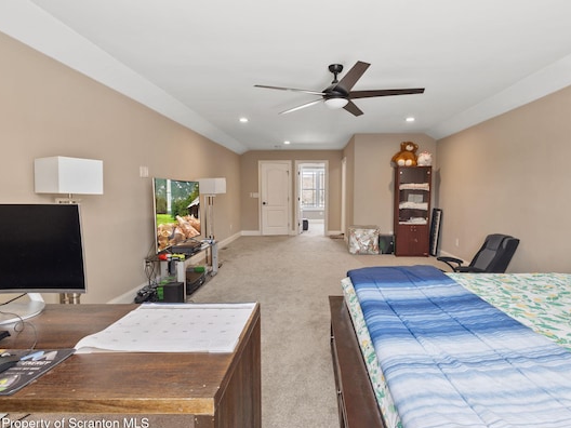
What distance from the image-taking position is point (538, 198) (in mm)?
2991

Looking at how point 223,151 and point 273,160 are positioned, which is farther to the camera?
point 273,160

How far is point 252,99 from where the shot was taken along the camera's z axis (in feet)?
12.6

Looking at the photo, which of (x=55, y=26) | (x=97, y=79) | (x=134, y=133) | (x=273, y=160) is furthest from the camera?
(x=273, y=160)

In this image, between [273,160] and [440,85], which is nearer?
[440,85]

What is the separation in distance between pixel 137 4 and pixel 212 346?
228 cm

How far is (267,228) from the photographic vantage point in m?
8.15

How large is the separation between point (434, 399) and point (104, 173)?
3.20 metres

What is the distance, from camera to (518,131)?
3.30 meters

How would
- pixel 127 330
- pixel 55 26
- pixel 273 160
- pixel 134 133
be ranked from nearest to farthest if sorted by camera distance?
pixel 127 330 < pixel 55 26 < pixel 134 133 < pixel 273 160

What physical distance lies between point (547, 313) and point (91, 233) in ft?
11.3

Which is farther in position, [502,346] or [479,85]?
[479,85]

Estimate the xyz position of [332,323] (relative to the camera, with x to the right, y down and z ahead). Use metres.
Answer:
(0.32, 0.74, 1.87)

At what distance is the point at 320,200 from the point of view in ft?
39.1

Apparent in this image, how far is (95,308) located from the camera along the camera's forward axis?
125 cm

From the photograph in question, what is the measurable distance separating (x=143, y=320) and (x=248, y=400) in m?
0.51

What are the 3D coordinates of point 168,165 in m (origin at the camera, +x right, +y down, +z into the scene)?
(-1.63, -0.68, 4.06)

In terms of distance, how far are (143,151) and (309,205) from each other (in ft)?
29.1

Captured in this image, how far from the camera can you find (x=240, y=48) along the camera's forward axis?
2.49m

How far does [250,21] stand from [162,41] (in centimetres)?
84

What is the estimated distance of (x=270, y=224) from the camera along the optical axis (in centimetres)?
814

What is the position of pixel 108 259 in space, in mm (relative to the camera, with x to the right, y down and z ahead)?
(-1767, 461, 2949)

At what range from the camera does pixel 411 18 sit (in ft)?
6.55
